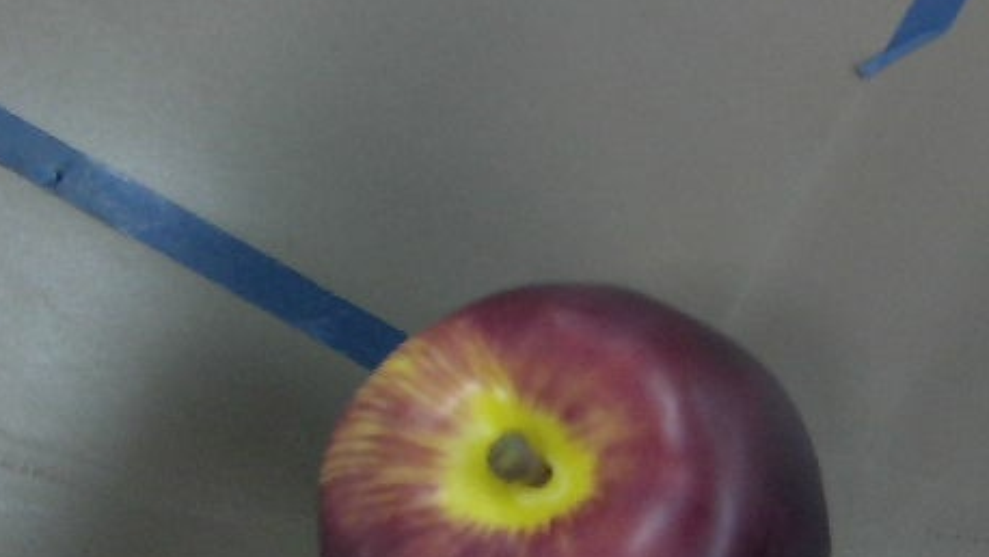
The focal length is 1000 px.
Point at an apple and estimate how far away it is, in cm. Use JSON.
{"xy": [577, 534], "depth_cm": 14.1}
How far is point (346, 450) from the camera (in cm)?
15.9
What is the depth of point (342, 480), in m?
0.156
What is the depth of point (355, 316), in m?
0.202
